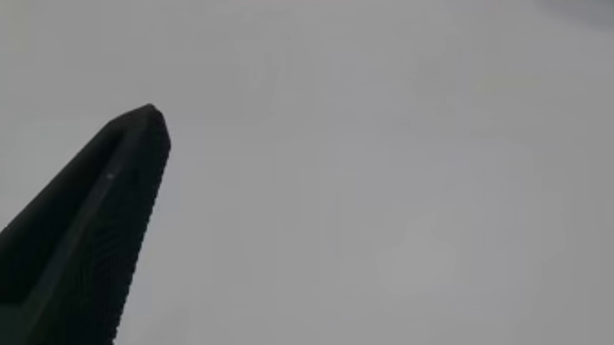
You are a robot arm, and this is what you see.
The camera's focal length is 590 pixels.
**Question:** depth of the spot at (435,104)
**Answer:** Approx. 35 centimetres

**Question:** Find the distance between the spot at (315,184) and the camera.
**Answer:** Approx. 30 centimetres

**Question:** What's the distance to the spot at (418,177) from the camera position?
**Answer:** Approx. 31 centimetres

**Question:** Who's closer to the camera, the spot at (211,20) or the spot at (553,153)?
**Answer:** The spot at (553,153)

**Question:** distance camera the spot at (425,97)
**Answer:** Approx. 36 centimetres

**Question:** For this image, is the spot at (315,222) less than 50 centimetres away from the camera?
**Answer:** Yes

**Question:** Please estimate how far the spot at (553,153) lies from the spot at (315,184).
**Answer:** Approx. 14 centimetres

